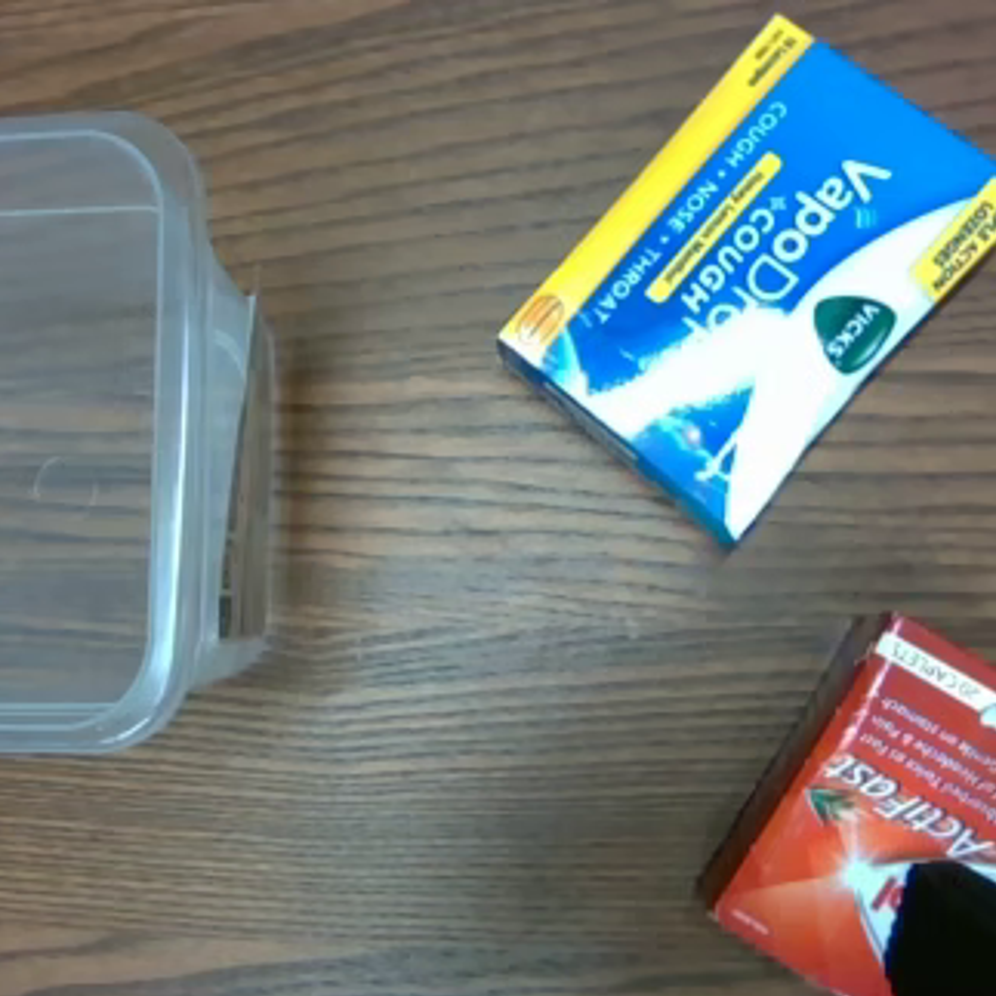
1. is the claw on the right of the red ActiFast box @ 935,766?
No.
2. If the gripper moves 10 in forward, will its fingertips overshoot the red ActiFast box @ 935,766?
Yes.
